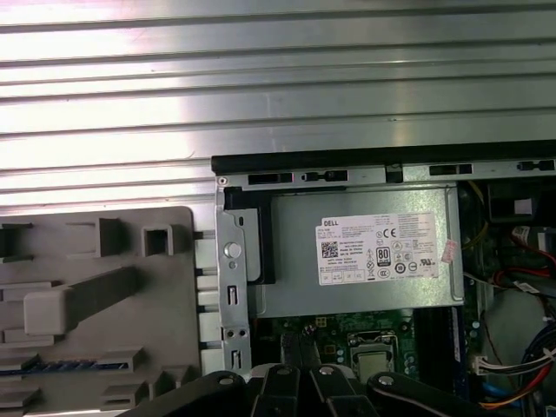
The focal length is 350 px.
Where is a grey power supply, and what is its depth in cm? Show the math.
Pixel: (360, 253)
Edge pixels: (274, 254), (444, 244)
Apparent size = √((444 − 274)² + (254 − 244)²) = 170 px
Real size ≈ 10.9 cm
Distance from the camera = focal length × real size ÷ apparent size = 350 × 10.9 ÷ 170 = 22.4 cm
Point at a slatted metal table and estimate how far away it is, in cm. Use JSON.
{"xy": [261, 69], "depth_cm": 37.9}
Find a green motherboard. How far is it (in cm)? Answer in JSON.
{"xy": [348, 325], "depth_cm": 35.6}
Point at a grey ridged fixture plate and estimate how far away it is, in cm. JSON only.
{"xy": [96, 287], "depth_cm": 28.4}
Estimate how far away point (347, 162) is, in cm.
20.7
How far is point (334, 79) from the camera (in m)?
0.380
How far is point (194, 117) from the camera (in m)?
0.377
